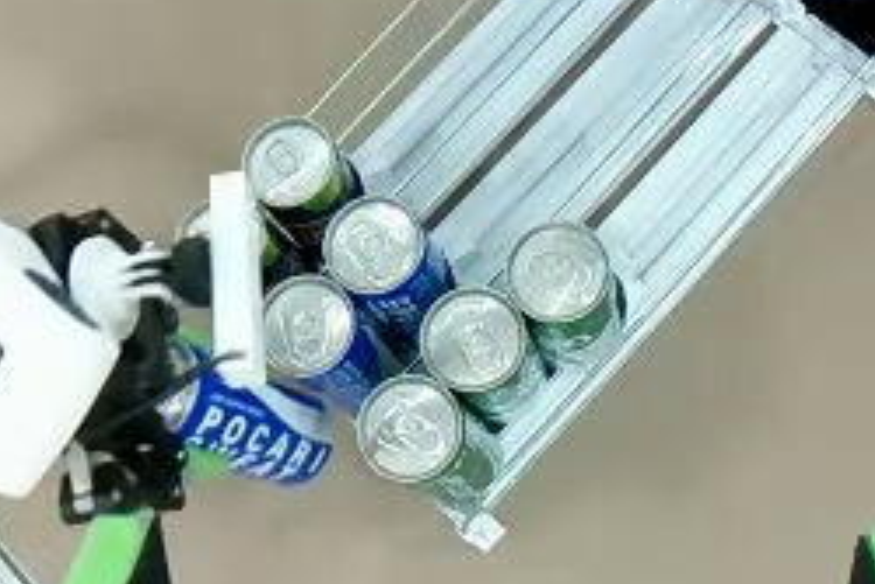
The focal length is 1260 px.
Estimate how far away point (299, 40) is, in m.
0.831
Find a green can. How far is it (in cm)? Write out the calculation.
Location: (565, 285)
Edges: (522, 314), (609, 270)
Size in pixels = √((609 - 522)² + (314 - 270)²) = 97 px
Physical size ≈ 4.7 cm
Distance from the camera = focal length × physical size / size in pixels = 1260 × 4.7 / 97 = 61.1 cm
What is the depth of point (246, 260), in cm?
45.4
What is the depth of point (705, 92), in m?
0.772
